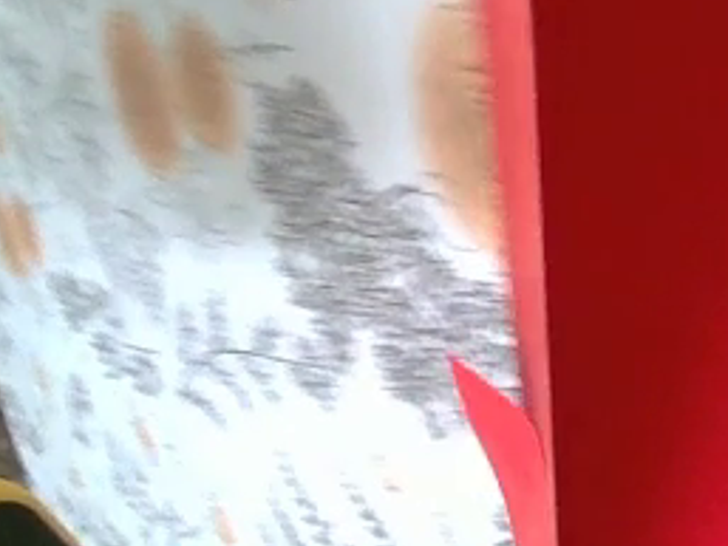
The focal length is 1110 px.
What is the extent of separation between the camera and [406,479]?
21.6 centimetres

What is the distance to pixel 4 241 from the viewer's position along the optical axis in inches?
18.89

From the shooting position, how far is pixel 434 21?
15.8 centimetres

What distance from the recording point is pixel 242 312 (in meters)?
0.26

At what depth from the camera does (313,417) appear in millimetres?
247

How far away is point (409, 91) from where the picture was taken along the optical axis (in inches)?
6.69

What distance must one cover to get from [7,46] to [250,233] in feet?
0.57

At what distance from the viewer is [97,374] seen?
413mm

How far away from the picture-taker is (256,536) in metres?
0.31

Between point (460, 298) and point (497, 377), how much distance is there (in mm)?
14

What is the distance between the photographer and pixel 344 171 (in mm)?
197

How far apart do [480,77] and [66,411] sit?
0.36 meters

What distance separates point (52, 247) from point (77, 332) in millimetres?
33

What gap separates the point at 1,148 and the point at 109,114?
0.460ft

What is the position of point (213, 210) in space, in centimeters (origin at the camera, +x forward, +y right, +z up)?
(25.9, -3.3, 1.4)

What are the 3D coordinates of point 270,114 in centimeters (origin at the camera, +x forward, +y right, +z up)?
(21.7, -1.7, 3.0)

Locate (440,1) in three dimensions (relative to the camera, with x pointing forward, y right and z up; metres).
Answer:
(0.155, 0.011, 0.038)
